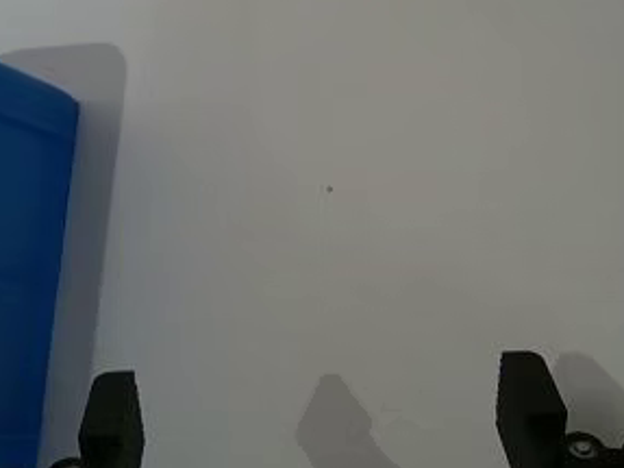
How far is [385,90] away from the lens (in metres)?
0.24

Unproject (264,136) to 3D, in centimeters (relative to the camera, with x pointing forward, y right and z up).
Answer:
(25.7, -1.5, 3.0)

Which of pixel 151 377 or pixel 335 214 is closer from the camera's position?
pixel 335 214

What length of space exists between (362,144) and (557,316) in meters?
0.07

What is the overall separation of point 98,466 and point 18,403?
0.401ft

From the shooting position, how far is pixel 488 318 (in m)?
0.21

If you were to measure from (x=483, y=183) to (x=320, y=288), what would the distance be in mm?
53

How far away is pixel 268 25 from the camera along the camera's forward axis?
26.4 centimetres

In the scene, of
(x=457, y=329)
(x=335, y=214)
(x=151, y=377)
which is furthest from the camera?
(x=151, y=377)

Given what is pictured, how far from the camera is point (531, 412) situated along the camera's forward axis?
0.15 meters

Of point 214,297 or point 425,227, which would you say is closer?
point 425,227

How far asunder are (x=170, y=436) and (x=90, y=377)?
3.7cm

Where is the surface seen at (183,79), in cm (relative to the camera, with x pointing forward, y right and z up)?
(27.7, -4.2, 5.1)

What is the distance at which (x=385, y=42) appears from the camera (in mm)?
241

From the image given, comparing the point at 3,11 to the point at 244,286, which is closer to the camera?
the point at 244,286

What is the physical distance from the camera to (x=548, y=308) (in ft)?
0.67

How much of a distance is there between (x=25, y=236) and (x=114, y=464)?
132 millimetres

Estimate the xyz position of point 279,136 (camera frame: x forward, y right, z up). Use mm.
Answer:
(254, -10, 29)

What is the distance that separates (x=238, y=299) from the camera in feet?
0.82

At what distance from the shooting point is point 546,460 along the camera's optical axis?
15.1cm

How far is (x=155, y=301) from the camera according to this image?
266 millimetres

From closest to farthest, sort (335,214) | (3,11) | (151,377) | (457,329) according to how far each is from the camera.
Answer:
(457,329) < (335,214) < (151,377) < (3,11)

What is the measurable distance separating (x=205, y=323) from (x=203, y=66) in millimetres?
83
